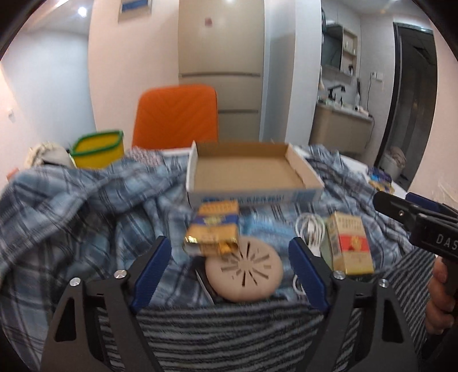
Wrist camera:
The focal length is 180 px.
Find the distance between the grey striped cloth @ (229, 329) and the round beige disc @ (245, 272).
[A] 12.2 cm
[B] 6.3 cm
[B] 6.3 cm
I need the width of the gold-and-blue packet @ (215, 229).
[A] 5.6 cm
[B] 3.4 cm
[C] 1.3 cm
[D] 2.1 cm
[A] 5.6 cm
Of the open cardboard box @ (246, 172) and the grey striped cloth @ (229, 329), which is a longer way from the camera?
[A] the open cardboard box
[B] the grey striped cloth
[A] the open cardboard box
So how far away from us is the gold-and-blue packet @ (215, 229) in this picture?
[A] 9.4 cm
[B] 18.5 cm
[B] 18.5 cm
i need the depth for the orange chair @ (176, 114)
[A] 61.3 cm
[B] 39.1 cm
[A] 61.3 cm
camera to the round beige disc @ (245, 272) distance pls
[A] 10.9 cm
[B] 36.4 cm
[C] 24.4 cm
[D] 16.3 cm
[D] 16.3 cm
